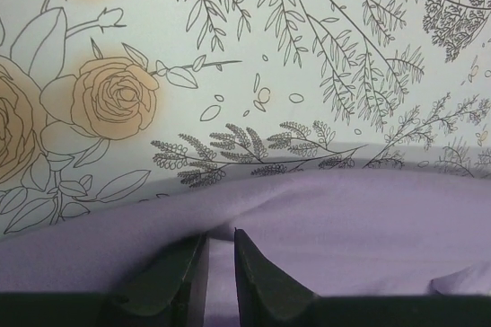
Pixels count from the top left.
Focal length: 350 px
how far left-right is the lavender cloth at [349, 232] relative to the hand
Right by 2.9 in.
how much further forward from fingertips to the lavender cloth
1.2 in.
